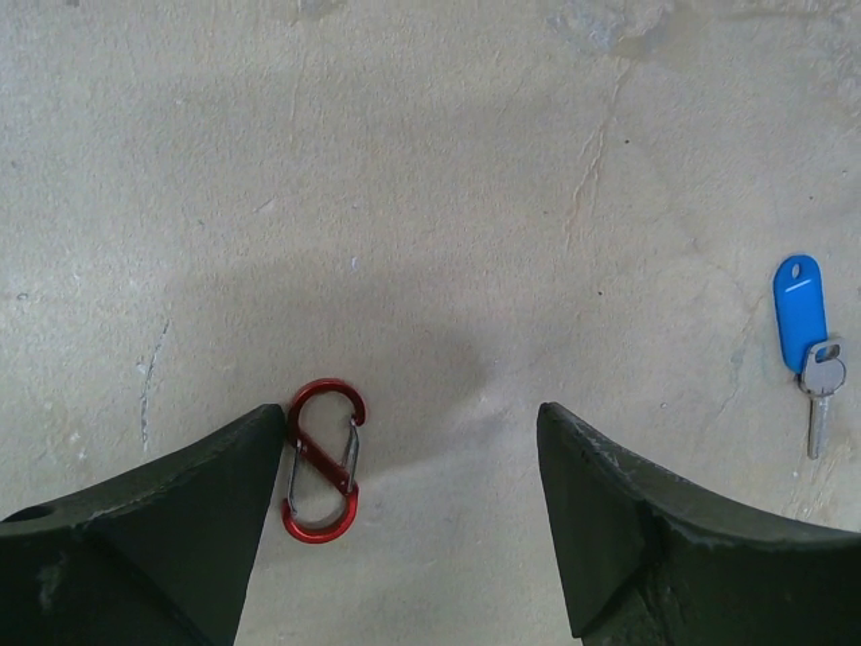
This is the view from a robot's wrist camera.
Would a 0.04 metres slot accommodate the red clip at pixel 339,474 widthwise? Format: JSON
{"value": true}
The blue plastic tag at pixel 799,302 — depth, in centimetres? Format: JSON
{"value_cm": 20.3}
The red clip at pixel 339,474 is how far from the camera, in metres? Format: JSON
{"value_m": 0.160}
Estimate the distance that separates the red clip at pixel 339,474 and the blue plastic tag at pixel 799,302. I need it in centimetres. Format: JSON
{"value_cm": 18.5}
